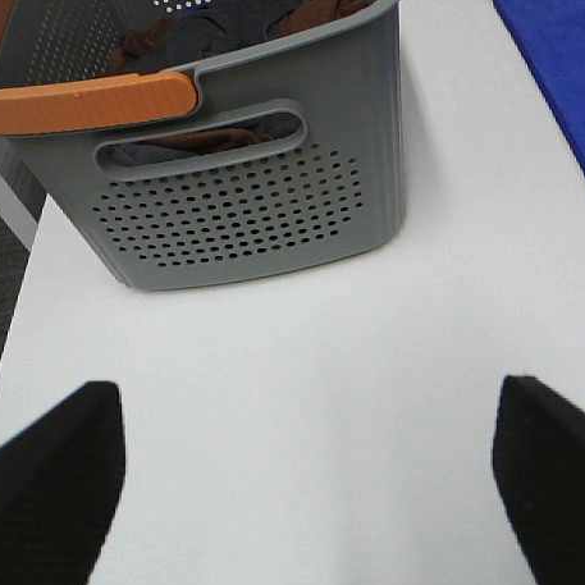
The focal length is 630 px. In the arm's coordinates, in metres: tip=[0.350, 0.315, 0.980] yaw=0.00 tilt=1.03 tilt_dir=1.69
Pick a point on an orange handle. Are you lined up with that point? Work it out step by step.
Orange handle: pixel (54, 88)
Going straight down, the gripper lands: below the image
Offset right in the image: about -0.141 m
Offset up in the image: about 0.216 m
Image right, in the arm's axes = (cos(yaw), sin(yaw)) = (cos(0.00), sin(0.00)) = (1.000, 0.000)
Image up, in the arm's axes = (-sin(yaw), cos(yaw)) = (0.000, 1.000)
Move = offset right * image right + offset up * image up = -0.141 * (1.000, 0.000) + 0.216 * (0.000, 1.000) = (-0.141, 0.216) m
New position = tip + move = (0.350, 0.315) + (-0.141, 0.216) = (0.209, 0.531) m
Distance to move = sqrt((-0.141)^2 + 0.216^2) = 0.258 m
Lined up (within 0.02 m)? 0.258 >= 0.02, so no
